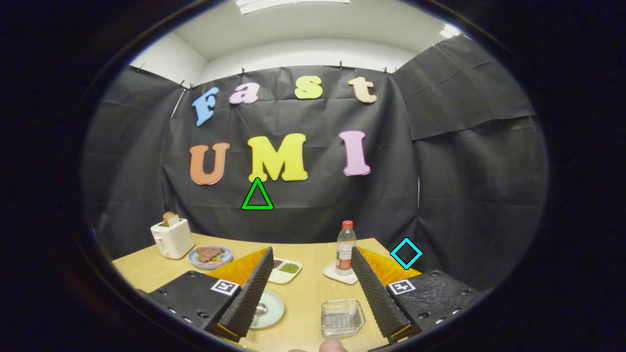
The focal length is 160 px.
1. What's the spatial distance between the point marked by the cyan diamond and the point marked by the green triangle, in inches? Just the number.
42
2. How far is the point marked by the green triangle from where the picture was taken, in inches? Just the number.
34
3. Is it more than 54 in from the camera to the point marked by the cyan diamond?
No
